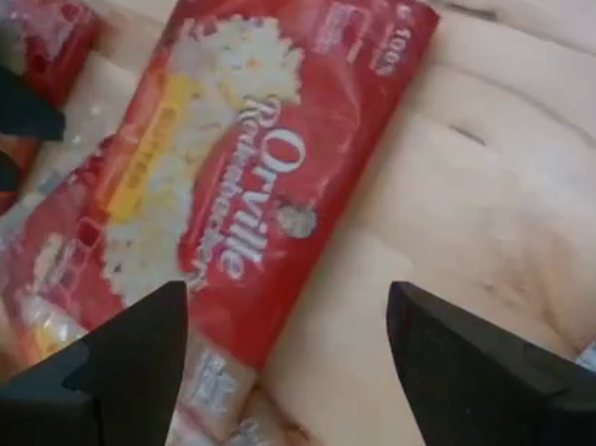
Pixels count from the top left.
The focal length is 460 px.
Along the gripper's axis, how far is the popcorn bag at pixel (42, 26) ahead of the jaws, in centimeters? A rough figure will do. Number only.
17
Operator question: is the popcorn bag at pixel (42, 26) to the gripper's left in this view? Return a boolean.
True
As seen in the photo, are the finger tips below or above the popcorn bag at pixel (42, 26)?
Below
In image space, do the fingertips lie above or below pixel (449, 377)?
Above
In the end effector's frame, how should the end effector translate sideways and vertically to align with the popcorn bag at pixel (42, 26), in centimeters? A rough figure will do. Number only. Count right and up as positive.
(-12, 7)
